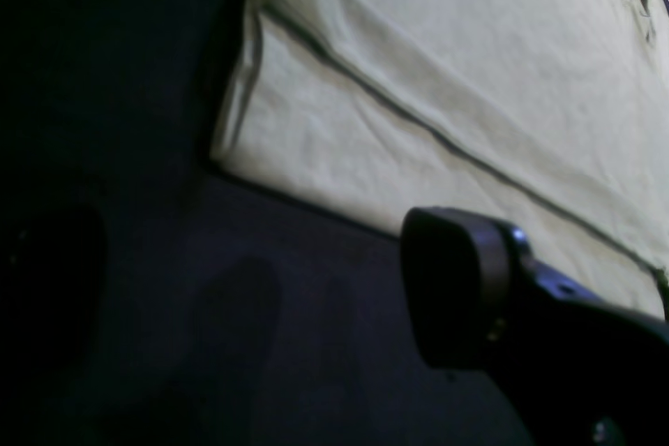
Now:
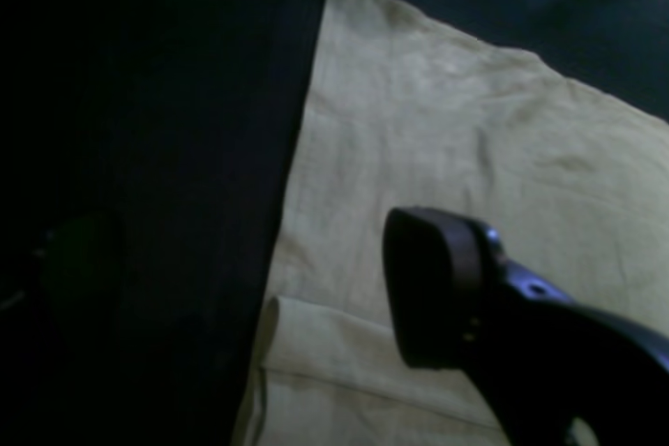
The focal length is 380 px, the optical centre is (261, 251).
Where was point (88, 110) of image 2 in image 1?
out of view
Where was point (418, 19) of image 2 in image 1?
out of view
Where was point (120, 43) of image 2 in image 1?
out of view
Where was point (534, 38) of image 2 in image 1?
out of view
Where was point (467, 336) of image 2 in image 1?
on the gripper
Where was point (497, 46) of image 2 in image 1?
out of view
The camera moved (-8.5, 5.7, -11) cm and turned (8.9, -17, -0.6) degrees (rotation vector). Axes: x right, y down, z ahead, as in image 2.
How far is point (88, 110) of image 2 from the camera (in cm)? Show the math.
Same point in image 1: out of view, so can't triangulate
Depth by eye ≈ 22.5 cm
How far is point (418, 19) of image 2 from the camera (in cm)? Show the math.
Same point in image 1: out of view, so can't triangulate
Depth by eye ≈ 28.7 cm
